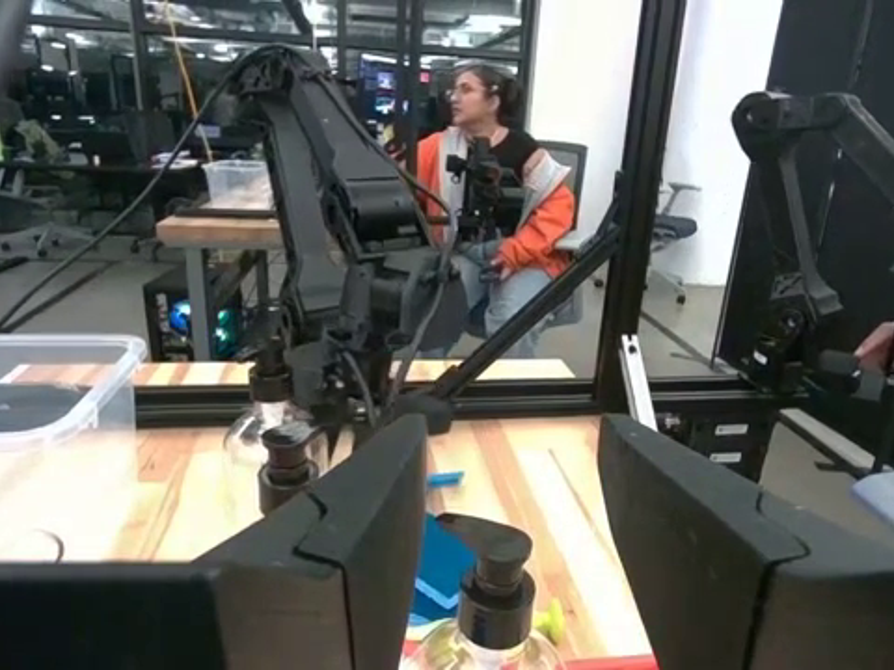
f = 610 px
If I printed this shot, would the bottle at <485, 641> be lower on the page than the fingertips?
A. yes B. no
A. yes
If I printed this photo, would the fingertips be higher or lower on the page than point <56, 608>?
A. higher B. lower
A. higher
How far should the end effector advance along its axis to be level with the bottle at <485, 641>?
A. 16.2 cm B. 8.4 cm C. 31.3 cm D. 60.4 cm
B. 8.4 cm
